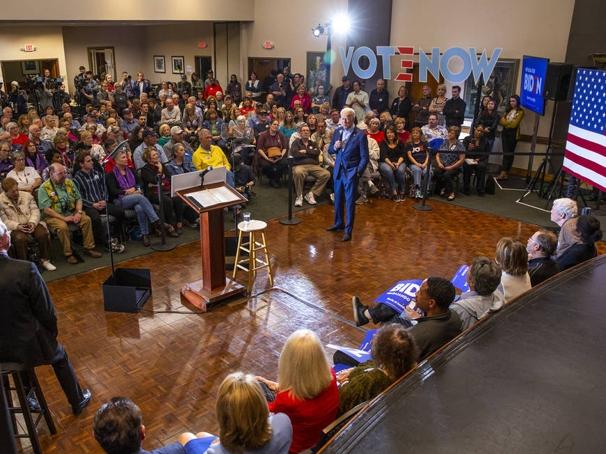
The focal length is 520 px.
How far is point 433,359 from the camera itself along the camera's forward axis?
7.23ft

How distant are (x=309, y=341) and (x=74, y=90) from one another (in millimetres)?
18261

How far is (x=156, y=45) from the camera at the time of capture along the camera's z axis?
1988cm

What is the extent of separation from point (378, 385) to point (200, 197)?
108 inches

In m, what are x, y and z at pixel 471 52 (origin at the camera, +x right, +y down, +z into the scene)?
(2.78, -2.89, 8.72)

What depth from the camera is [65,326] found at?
4.37 m

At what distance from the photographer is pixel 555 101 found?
850 cm

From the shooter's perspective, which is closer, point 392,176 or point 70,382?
point 70,382

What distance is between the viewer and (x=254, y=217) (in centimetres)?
727

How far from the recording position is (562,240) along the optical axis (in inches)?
168

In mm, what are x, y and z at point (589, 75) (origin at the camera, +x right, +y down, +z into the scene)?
(3175, -1683, 5893)

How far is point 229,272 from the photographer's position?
551 cm

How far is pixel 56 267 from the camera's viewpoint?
552 centimetres

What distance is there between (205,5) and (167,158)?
321 inches

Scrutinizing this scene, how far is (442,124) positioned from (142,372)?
726 cm

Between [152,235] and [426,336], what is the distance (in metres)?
4.57

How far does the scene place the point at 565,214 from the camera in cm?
456

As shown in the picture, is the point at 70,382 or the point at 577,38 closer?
the point at 70,382

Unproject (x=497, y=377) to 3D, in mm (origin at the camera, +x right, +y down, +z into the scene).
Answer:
(750, 584, 2041)

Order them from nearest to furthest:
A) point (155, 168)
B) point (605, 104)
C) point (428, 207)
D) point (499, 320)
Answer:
point (499, 320) → point (605, 104) → point (155, 168) → point (428, 207)

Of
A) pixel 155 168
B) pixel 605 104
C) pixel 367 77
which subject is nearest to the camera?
pixel 605 104

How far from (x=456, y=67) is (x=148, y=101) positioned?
21.5 ft
